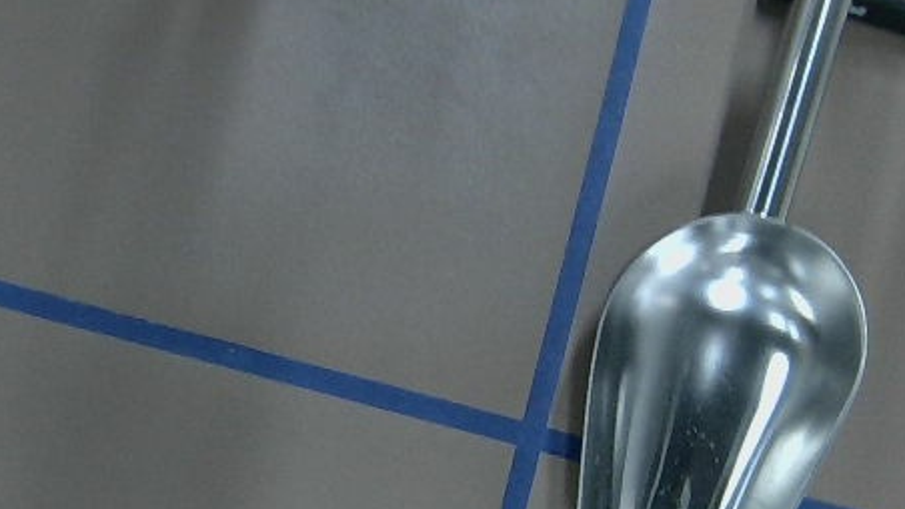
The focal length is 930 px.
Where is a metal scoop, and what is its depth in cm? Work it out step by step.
Location: (729, 349)
Edges: (662, 241), (866, 343)
Apparent span = sqrt((866 - 662)^2 + (343 - 241)^2) = 228 px
Actual span ≈ 7.9 cm
Depth = focal length * actual span / apparent span = 930 * 7.9 / 228 = 32.2 cm
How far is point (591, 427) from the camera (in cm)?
34.4
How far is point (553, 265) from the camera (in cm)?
36.8
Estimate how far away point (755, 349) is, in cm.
32.8
